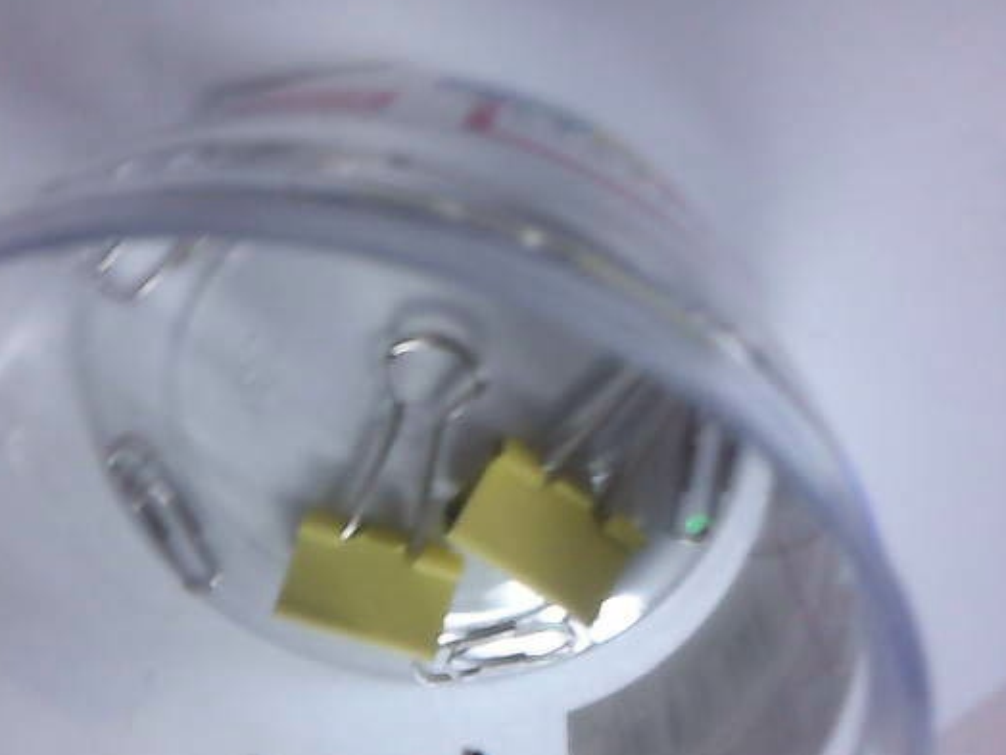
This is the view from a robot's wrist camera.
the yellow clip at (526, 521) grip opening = 1.5 centimeters
